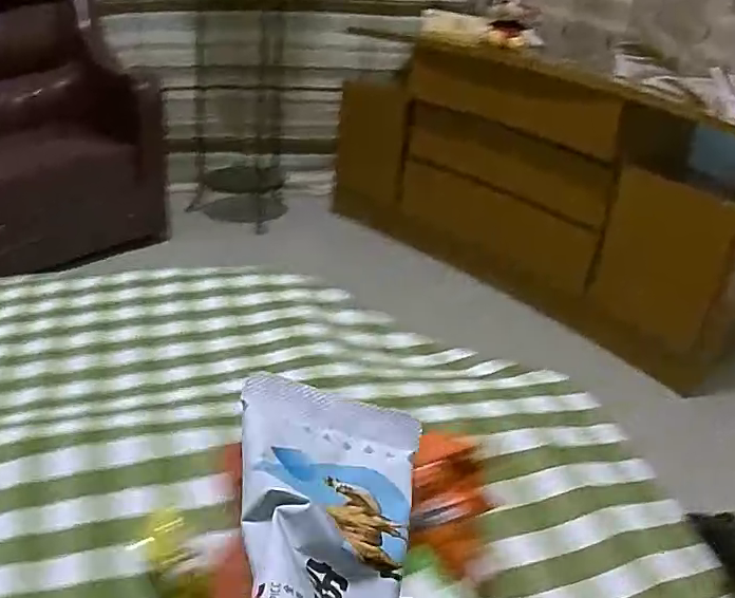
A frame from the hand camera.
Input: For the spot at pixel column 452, row 48 and the spot at pixel column 628, row 491, whose distance to the camera is larger?
Output: the spot at pixel column 452, row 48
Input: For the spot at pixel column 699, row 184 and the spot at pixel column 275, row 209, whose distance to the camera is larger?
Output: the spot at pixel column 275, row 209
Input: For the spot at pixel column 457, row 355 and the spot at pixel column 319, row 108, whose distance to the camera is larger?
Output: the spot at pixel column 319, row 108
